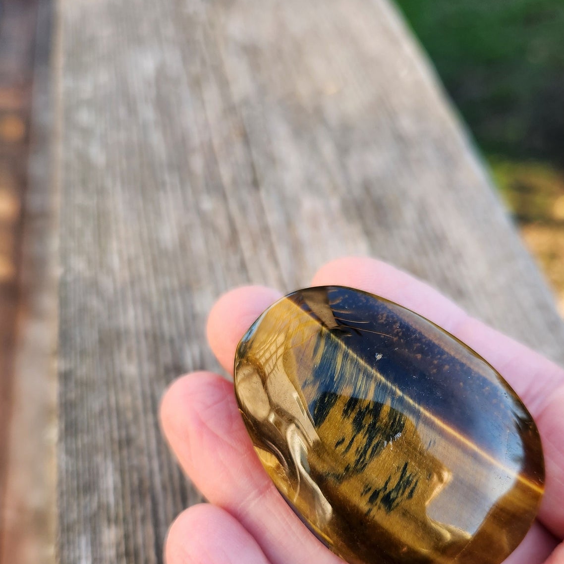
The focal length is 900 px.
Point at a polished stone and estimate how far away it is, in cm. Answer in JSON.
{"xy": [389, 437], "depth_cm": 13.8}
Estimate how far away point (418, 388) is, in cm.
13.9
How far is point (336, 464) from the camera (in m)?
0.139
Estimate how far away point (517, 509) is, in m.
0.137
